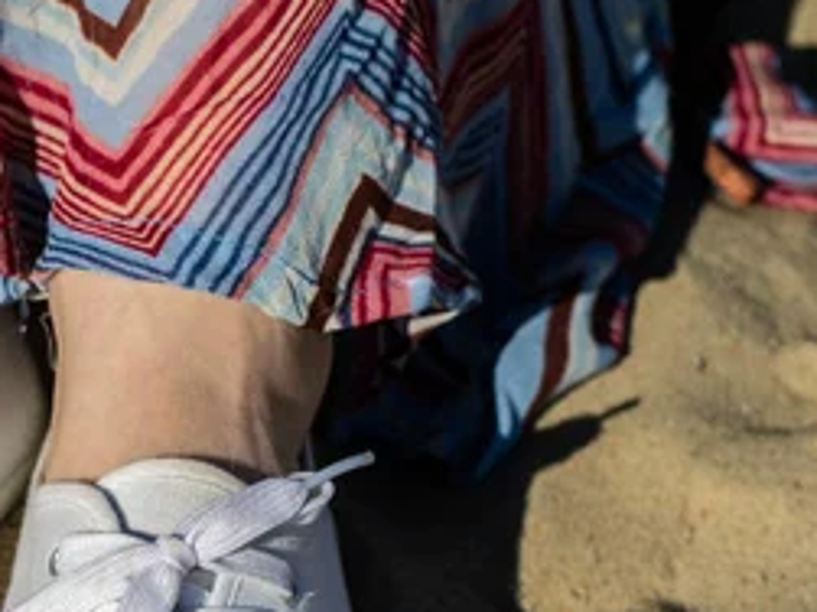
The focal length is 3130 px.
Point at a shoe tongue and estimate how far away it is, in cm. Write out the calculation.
Pixel: (115, 509)
Opposite edges: (21, 545), (222, 470)
Size in the image = sqrt((222 - 21)^2 + (545 - 470)^2) = 215 px
Physical size: about 5.2 cm
Distance = focal length * physical size / size in the image = 3130 * 5.2 / 215 = 75.7 cm
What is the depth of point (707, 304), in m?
0.92
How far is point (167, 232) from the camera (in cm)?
75.3
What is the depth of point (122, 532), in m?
0.75
